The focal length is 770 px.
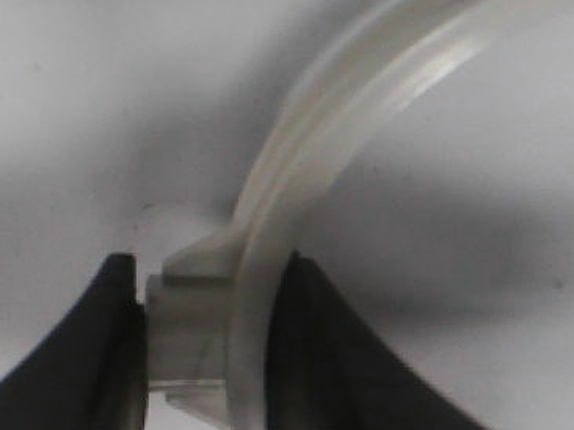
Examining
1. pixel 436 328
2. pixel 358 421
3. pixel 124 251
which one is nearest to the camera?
pixel 358 421

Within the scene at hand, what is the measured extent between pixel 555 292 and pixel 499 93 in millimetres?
44

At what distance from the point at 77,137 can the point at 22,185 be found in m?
0.013

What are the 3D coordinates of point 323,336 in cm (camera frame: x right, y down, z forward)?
(0.4, 1.5, 9.9)

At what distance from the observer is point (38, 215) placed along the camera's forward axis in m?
0.131

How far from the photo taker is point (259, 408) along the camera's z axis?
132 mm

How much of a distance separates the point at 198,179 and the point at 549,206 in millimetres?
67

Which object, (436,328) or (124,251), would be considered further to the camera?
(436,328)

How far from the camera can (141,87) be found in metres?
0.126

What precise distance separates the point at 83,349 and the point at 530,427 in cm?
11.3

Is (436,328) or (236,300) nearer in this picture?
(236,300)

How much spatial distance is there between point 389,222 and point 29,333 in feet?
0.228

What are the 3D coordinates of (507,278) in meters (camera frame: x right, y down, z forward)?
(0.042, 0.012, 0.156)

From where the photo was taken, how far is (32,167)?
12.8 centimetres

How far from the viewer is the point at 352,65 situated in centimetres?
12.3

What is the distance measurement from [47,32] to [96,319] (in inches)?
1.91

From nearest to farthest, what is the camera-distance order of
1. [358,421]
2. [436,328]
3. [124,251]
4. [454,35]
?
[358,421], [454,35], [124,251], [436,328]

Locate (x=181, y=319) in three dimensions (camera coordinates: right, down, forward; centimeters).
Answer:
(-1.7, 1.7, 12.5)

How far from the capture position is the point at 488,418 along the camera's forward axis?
0.169 metres

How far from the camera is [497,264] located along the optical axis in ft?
0.507

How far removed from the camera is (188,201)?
13.6 centimetres

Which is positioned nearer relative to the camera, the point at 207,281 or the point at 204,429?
the point at 207,281

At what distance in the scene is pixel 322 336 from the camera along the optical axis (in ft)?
0.327
